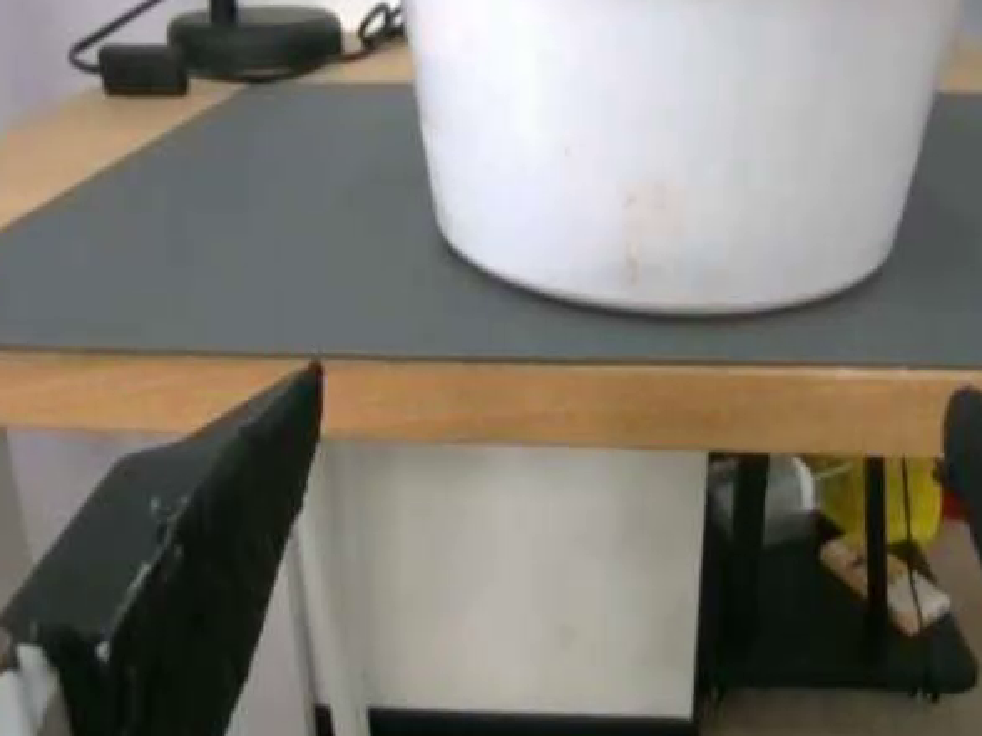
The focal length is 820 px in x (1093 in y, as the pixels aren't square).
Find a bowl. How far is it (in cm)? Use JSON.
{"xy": [686, 112], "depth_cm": 25.5}
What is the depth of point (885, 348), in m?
0.28
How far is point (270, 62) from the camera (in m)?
0.67
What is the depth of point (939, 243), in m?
0.36
